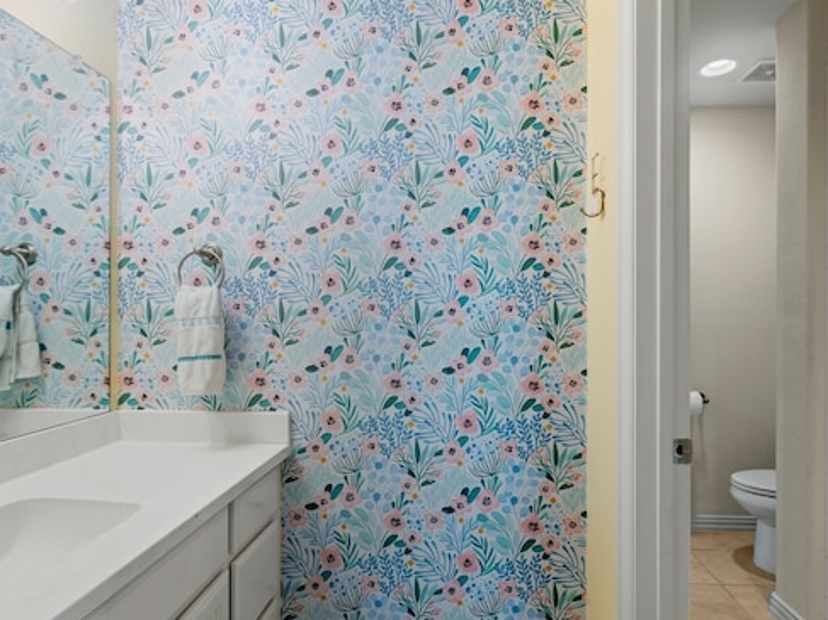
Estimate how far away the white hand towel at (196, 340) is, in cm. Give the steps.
Edges: (197, 285), (201, 396)
Physical span ≈ 33.9 cm
Span in the image = sqrt((201 - 197)^2 + (396 - 285)^2) = 111 px
Focal length ≈ 570 px
Depth = focal length * physical span / span in the image = 570 * 33.9 / 111 = 174.1 cm
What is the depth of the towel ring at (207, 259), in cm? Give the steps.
Edges: (177, 265), (225, 265)
Physical span ≈ 15.5 cm
Span in the image = 225 - 177 = 48 px
Depth = focal length * physical span / span in the image = 570 * 15.5 / 48 = 184.1 cm
